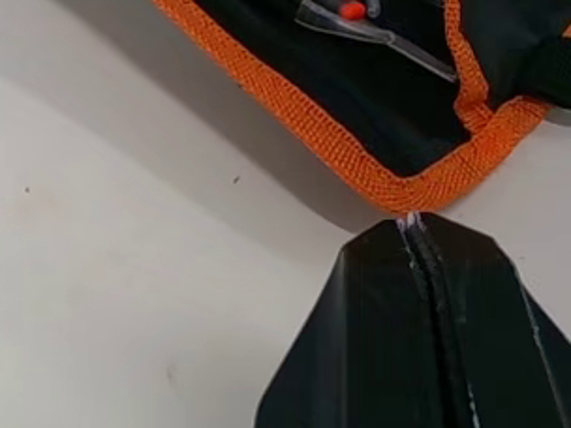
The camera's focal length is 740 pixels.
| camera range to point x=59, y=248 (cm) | 16.8 |
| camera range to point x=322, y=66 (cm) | 18.4 |
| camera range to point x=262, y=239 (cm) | 17.0 |
